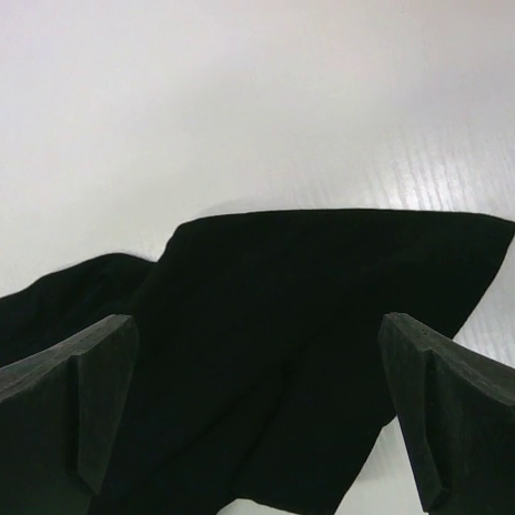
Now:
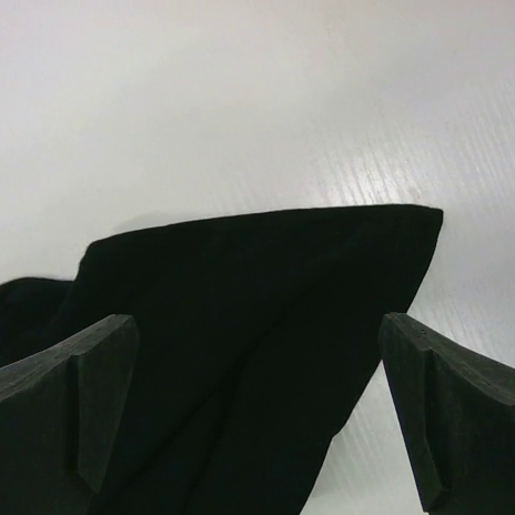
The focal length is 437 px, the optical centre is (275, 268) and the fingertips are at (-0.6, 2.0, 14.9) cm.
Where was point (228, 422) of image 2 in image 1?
[285, 402]
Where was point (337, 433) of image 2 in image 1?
[388, 424]
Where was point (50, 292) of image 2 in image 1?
[136, 269]
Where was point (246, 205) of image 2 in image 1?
[326, 200]
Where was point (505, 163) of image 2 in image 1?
out of view
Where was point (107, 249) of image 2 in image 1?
[191, 232]
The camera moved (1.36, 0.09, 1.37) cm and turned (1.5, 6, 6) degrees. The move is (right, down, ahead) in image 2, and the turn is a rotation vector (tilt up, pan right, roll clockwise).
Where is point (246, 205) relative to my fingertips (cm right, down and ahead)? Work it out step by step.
Match in image 1: (326, 200)
Lens distortion: small
With the camera's turn undone = (326, 200) rotated by (-1.5, -6, -6) degrees = (273, 210)
Parallax in x = 273 − 246 = 27 px
Pixels from centre = 273 − 275 = -2 px
Depth = (focal length × move right − pixels from centre × move ahead) / parallax = (437 × 1.36 − (-2) × 1.37) / 27 = (594.32 − (-2.74)) / 27 = 597.06 / 27 = 22.1 cm
Right of the camera = (x − centre x) × depth / focal length = (246 − 275) × 22.1 / 437 = -1.5 cm
Down from the camera = (y − centre y) × depth / focal length = (205 − 268) × 22.1 / 437 = -3.2 cm
Offset = (right, down, depth) − fingertips = (-1.5, -3.2, 22.1) − (-0.6, 2.0, 14.9) = (-0.9, -5.2, 7.2) cm
Is that point where the fingertips would close? no
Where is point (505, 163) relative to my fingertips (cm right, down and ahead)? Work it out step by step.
Match in image 1: out of view, so can't triangulate
Estimated depth ≈ 21.4 cm
Right of the camera = (x − centre x) × depth / focal length = (505 − 275) × 21.4 / 437 = 11.3 cm
Down from the camera = (y − centre y) × depth / focal length = (163 − 268) × 21.4 / 437 = -5.1 cm
Offset = (right, down, depth) − fingertips = (11.3, -5.1, 21.4) − (-0.6, 2.0, 14.9) = (11.9, -7.1, 6.5) cm
Is that point where the fingertips would close? no
